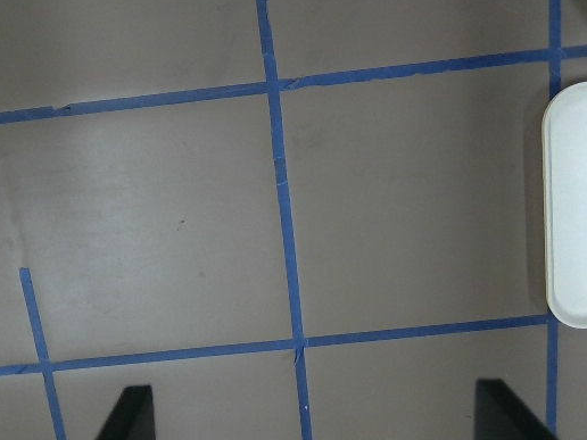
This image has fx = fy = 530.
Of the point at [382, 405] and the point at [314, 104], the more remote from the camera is the point at [382, 405].
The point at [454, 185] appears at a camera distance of 47.3 cm.
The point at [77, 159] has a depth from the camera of 45.8 cm.
